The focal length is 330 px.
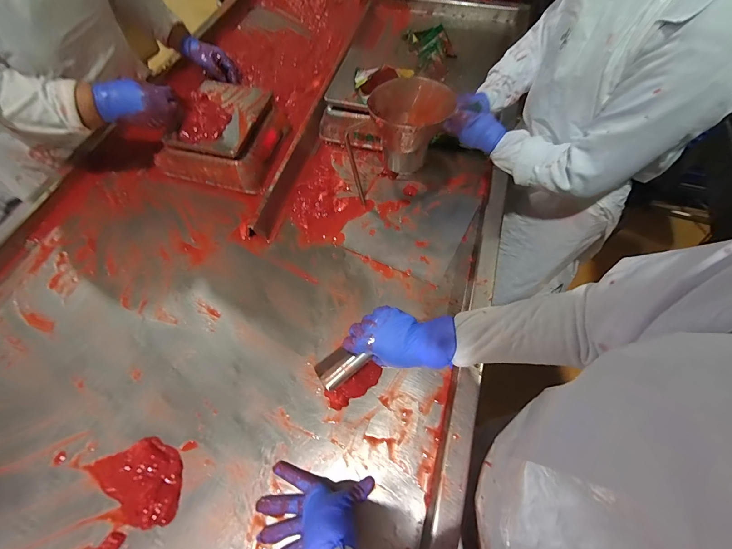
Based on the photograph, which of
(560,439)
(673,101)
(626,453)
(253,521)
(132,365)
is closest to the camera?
(626,453)

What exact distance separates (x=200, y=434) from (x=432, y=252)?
54.9cm

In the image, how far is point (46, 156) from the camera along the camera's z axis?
817 millimetres

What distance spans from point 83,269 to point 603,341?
93.6cm

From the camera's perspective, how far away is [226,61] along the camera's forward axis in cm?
92.9

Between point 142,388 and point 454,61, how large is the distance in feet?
4.015

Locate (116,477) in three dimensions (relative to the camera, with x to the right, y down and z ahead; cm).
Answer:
(-40.8, 33.1, 53.6)

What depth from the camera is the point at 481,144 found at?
0.657 m

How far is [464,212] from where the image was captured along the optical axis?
747 millimetres

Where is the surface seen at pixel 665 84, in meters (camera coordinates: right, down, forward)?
(0.383, -0.243, 0.420)

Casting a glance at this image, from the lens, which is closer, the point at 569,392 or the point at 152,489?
the point at 569,392

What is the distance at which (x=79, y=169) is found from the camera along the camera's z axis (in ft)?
2.641

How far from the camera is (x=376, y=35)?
1.063 metres

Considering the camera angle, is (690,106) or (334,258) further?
(334,258)

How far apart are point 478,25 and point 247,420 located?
1392 millimetres

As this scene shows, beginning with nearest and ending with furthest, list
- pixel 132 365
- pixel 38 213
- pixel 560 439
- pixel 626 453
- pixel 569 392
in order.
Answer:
pixel 626 453
pixel 560 439
pixel 569 392
pixel 132 365
pixel 38 213

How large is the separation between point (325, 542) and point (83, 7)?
1.099 metres

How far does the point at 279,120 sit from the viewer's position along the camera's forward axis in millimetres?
837

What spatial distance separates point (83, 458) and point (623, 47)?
1059 millimetres

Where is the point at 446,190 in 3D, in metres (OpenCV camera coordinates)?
(0.192, -0.200, 0.782)

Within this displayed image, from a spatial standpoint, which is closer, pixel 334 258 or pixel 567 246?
pixel 334 258

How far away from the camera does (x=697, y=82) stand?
404 mm

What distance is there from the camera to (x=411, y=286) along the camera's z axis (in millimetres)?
671
